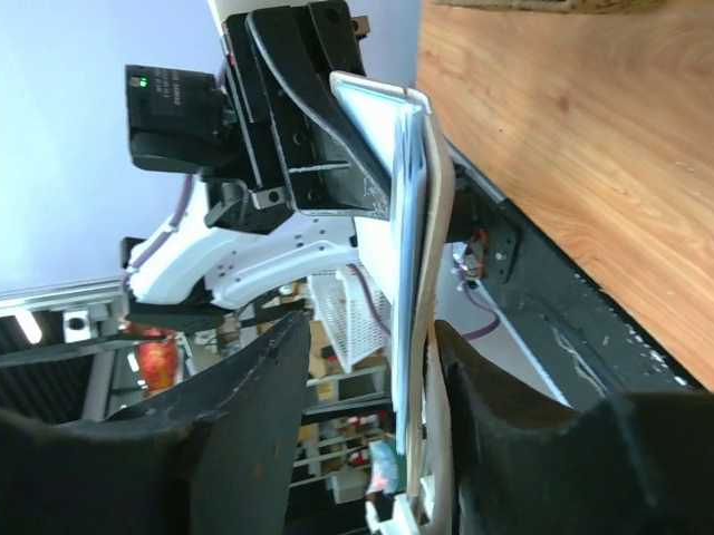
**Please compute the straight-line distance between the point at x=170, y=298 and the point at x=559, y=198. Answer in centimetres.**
Close to 41.3 centimetres.

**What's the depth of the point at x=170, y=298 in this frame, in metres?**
It's 0.535 metres away.

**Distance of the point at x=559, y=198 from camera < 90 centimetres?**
Yes

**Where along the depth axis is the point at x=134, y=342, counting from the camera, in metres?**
Maybe 0.792 metres.

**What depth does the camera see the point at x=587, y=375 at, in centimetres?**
Close to 40.2 centimetres.

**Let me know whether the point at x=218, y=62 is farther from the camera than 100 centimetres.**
No

